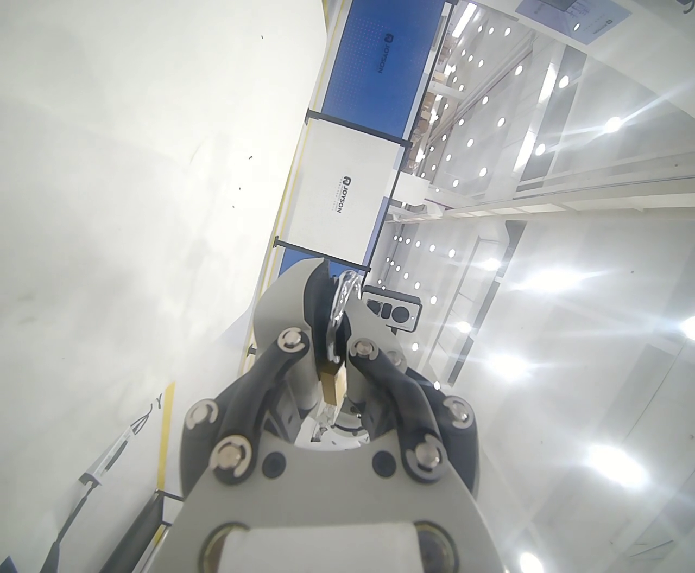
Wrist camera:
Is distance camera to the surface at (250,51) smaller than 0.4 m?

yes

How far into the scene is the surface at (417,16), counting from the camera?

~2.33 m

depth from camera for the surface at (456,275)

~5.90 m

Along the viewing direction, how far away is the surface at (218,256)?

~0.36 m

